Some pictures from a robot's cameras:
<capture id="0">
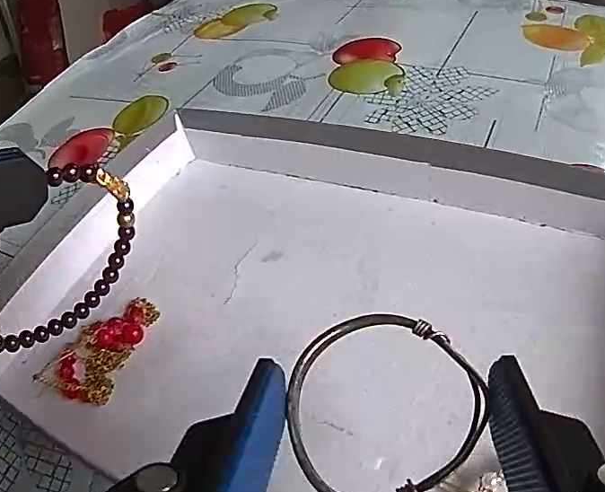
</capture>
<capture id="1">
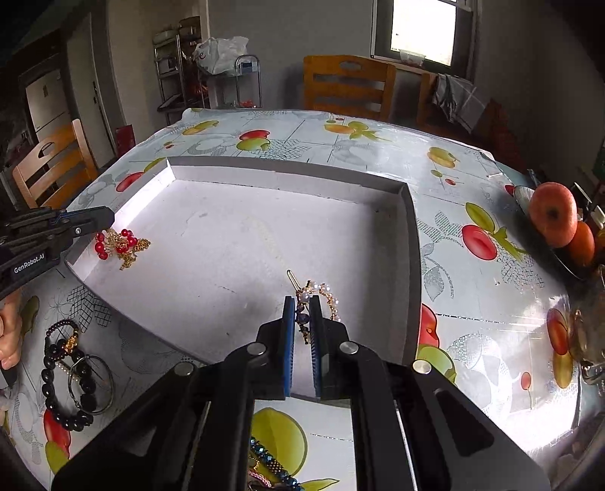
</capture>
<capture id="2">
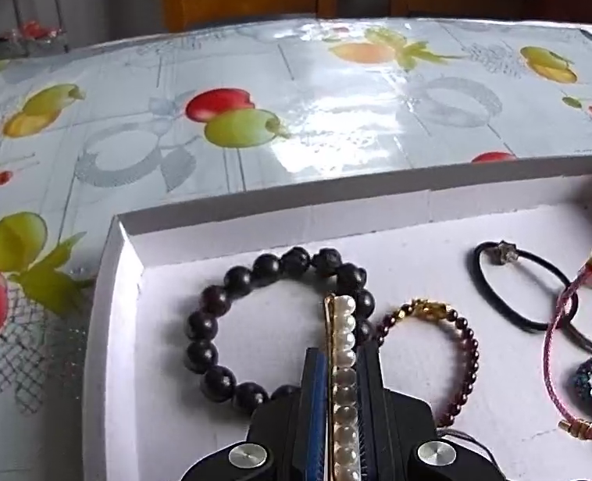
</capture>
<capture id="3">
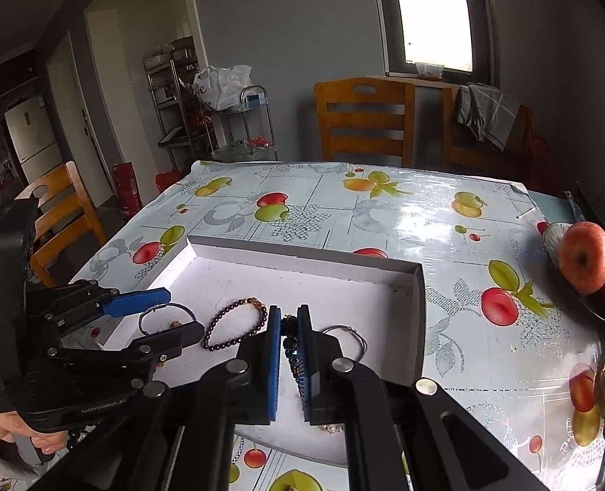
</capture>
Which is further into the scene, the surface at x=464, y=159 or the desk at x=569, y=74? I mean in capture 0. the desk at x=569, y=74
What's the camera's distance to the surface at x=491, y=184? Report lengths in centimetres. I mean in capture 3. 43.5 cm
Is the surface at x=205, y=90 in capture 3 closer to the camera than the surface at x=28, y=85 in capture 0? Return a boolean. true
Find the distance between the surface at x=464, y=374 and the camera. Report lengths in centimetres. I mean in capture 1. 11.9 cm
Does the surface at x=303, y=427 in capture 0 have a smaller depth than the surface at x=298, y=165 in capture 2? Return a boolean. true
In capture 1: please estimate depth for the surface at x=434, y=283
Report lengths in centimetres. 17.3 cm
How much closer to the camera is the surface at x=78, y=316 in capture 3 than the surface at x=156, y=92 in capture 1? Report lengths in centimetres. 155.6 cm
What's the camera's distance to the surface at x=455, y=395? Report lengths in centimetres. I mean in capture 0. 20.0 cm
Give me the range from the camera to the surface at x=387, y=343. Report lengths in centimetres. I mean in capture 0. 22.3 cm
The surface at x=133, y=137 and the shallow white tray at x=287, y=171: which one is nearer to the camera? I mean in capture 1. the shallow white tray at x=287, y=171
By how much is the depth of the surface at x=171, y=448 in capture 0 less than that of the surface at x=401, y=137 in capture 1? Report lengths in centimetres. 18.0 cm
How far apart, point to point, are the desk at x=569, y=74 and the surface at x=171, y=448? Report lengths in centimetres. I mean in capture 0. 35.4 cm
